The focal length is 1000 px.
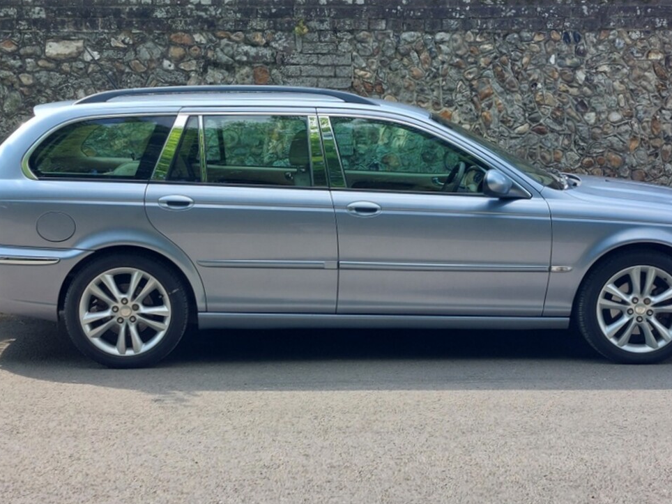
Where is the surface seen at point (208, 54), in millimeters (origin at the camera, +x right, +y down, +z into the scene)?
(-1139, -1757, 8961)

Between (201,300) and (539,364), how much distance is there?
223 cm

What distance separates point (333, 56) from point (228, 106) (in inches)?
103

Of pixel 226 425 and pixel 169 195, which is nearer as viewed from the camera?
pixel 226 425

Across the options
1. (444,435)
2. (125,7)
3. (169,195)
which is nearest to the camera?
(444,435)

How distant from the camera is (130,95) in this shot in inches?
274

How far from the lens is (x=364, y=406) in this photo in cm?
557

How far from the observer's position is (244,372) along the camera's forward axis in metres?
6.35

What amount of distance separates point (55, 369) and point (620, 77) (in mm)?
5561

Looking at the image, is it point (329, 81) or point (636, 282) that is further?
point (329, 81)

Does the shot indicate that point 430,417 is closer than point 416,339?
Yes

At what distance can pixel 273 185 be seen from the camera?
6447 mm

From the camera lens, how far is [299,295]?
642 cm

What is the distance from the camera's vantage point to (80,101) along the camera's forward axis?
6.77 metres

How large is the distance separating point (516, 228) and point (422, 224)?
60 centimetres

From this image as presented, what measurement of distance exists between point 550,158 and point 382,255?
328 cm

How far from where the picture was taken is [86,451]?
487 centimetres

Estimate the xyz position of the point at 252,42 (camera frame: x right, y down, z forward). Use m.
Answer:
(-0.74, -1.86, 8.95)

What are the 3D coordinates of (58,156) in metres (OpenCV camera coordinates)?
(-1.78, -0.61, 6.49)

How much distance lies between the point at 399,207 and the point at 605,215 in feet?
4.32

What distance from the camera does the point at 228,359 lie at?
672 cm

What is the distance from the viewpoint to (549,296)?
6437 millimetres

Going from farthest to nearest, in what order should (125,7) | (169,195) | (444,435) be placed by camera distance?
(125,7) > (169,195) > (444,435)
